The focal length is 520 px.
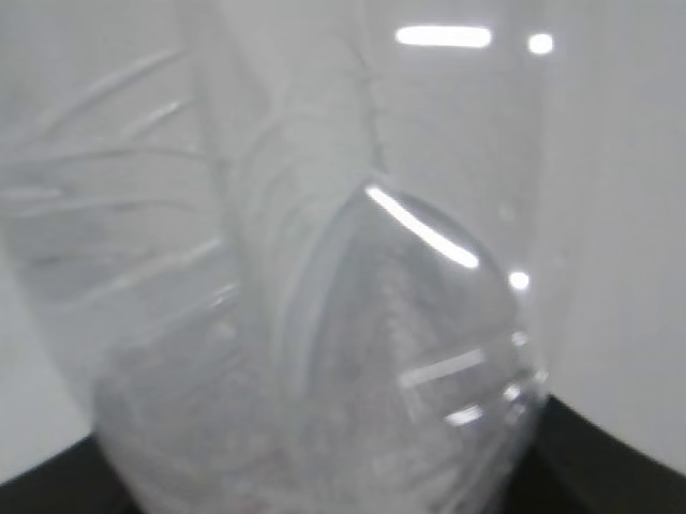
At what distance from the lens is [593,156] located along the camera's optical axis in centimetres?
29.9

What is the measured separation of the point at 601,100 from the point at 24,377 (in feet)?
1.25

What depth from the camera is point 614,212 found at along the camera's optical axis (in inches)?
11.37

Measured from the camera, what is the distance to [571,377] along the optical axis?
27.2 centimetres

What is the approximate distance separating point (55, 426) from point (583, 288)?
1.024ft

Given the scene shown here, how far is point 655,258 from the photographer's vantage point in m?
0.28

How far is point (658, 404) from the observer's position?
264 mm

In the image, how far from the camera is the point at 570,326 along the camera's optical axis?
10.95 inches

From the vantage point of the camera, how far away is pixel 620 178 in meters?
0.29

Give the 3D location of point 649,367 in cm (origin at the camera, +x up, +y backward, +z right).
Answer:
(-6.6, -26.9, 15.4)

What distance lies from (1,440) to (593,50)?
42.0cm

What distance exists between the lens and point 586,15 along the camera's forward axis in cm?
32.2

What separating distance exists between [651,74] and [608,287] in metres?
0.13

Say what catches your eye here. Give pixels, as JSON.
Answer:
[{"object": "bottle", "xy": [323, 322]}]

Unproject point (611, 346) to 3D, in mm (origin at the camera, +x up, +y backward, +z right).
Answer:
(-56, -273, 137)
